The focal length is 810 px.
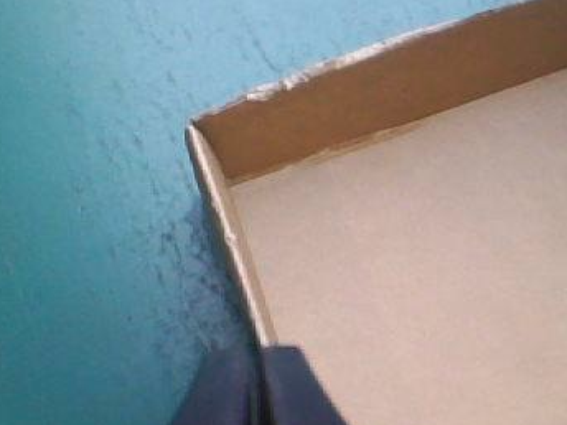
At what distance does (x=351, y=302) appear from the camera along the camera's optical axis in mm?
373

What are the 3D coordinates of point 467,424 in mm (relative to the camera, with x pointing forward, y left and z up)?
(364, -80, -93)

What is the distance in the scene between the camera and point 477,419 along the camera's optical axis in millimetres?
365

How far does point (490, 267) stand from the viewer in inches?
14.88

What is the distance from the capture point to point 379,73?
30.8 cm

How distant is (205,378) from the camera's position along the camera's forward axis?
0.346ft

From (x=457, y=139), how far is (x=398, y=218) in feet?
0.158

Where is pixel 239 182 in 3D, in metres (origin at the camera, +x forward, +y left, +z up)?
(0.382, 0.021, 0.014)

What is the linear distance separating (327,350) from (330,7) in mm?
171

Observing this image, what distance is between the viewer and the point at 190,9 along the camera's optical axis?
1.343ft

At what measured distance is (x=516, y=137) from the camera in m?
0.390

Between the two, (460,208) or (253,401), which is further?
(460,208)

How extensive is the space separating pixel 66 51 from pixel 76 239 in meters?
0.096

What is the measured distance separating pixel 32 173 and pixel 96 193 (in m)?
0.033

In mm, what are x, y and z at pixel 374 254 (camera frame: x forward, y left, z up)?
(378, -42, -19)

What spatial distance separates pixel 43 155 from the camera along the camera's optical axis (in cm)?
39.2

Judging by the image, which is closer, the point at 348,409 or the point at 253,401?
the point at 253,401

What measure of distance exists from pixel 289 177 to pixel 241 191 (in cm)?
2.4

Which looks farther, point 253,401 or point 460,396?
point 460,396

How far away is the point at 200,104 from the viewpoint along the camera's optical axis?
40.0 centimetres

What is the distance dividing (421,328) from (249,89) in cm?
14.1
